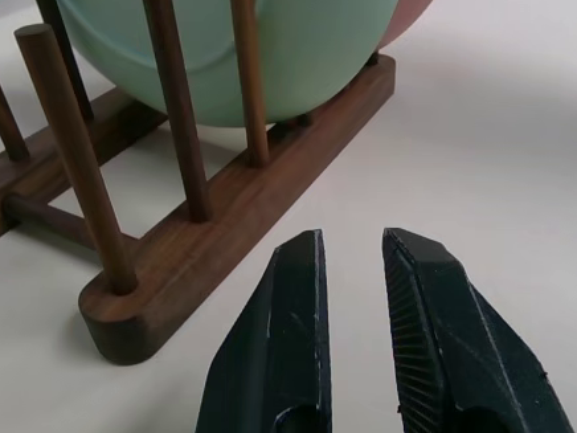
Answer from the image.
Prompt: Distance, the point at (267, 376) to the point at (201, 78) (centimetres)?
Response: 16.4cm.

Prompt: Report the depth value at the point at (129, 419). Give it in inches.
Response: 5.8in.

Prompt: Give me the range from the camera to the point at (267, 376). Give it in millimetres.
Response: 63mm.

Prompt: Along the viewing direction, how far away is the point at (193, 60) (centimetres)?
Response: 20.3cm.

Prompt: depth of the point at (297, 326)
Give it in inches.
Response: 2.7in.

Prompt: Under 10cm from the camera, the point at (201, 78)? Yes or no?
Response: No.

